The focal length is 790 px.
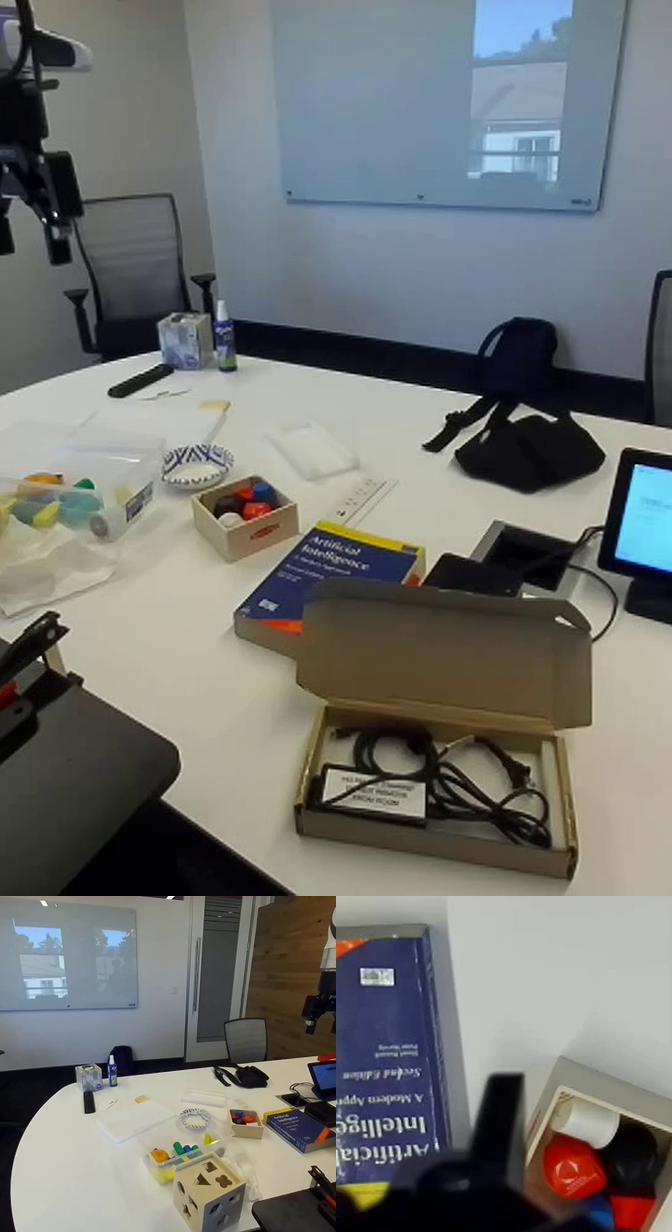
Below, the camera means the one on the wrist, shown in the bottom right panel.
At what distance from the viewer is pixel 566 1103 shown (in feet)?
2.222

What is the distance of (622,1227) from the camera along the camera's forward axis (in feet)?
2.367

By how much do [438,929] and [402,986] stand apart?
6.2 centimetres

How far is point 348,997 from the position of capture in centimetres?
64.9

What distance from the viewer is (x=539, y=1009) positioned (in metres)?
0.688

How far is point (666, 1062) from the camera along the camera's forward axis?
699 mm

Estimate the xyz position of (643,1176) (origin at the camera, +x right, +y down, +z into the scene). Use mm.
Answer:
(124, 100, 696)

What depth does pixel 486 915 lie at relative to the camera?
2.162 ft

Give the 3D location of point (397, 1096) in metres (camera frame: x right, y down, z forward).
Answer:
(-0.088, 0.026, 0.680)

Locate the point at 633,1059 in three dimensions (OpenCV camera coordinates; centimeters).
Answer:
(11.7, -0.4, 70.1)

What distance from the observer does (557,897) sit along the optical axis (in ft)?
2.129

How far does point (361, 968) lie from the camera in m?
0.639

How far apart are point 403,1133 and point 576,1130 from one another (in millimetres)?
148

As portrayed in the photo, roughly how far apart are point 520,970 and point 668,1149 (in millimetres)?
209

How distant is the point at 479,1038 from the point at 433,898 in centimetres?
12.9

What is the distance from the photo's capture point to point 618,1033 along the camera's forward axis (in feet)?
2.269

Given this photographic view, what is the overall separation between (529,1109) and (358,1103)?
151 mm
